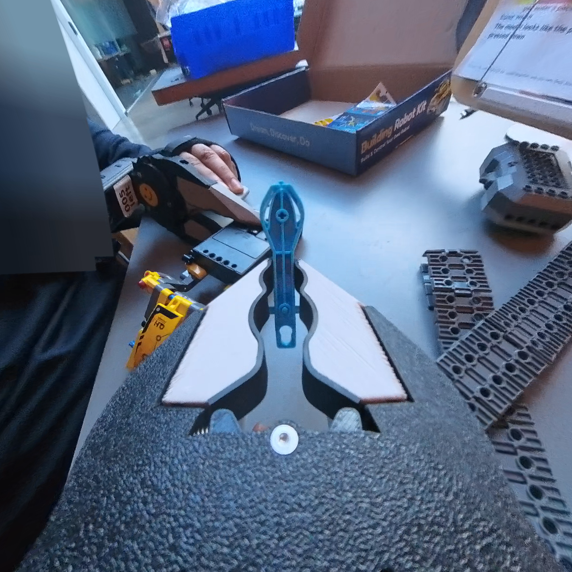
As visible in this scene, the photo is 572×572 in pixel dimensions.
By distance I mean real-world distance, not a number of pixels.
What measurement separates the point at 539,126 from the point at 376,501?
33.7cm

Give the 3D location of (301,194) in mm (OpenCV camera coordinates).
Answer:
(22, -124, 325)

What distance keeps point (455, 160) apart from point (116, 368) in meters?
0.444

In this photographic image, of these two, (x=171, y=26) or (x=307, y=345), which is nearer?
(x=307, y=345)

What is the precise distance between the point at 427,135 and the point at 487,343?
1.140ft

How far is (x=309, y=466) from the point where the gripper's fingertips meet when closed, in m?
0.116

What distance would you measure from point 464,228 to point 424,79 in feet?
1.052

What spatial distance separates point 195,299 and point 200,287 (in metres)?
0.015

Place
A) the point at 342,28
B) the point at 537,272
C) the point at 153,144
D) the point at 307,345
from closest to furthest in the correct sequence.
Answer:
the point at 307,345 → the point at 537,272 → the point at 342,28 → the point at 153,144

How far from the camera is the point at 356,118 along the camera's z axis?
0.418 metres

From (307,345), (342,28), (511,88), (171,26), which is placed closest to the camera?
(307,345)

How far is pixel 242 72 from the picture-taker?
594mm

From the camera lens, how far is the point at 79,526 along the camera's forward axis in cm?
4.2

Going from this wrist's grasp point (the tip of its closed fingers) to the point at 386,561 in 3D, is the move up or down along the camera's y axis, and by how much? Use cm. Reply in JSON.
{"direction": "down", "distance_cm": 5.7}

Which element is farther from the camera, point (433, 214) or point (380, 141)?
point (380, 141)

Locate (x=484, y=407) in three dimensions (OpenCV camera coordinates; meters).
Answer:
(0.109, 0.067, 0.132)

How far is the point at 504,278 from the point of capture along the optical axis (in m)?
0.194

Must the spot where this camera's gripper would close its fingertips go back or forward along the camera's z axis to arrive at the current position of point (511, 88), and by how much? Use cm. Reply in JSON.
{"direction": "forward", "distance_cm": 7.7}

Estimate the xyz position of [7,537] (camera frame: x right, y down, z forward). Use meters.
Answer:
(-0.226, 0.204, 0.195)

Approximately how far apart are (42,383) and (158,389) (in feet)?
0.788

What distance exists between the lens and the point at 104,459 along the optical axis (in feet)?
0.169

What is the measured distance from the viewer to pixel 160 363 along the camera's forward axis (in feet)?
0.240

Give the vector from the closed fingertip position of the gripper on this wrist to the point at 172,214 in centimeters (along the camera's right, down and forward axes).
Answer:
(-12.8, -6.7, 11.8)

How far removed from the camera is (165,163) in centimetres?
23.5

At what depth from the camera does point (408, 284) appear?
0.679 ft

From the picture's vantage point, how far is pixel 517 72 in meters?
0.227
